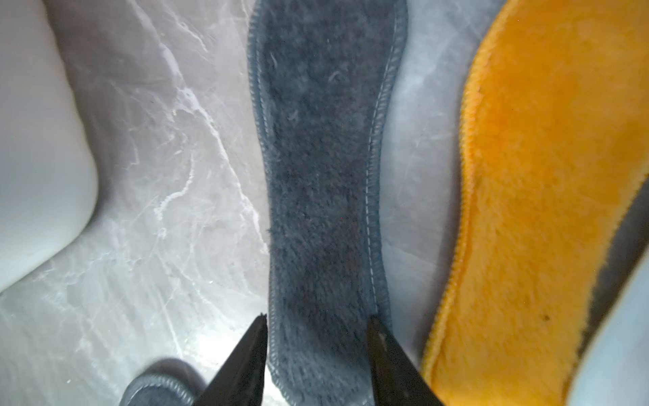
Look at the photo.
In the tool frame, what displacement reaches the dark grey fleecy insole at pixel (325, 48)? Right by 0.003 meters, up by 0.100 meters, forward by 0.080 meters.
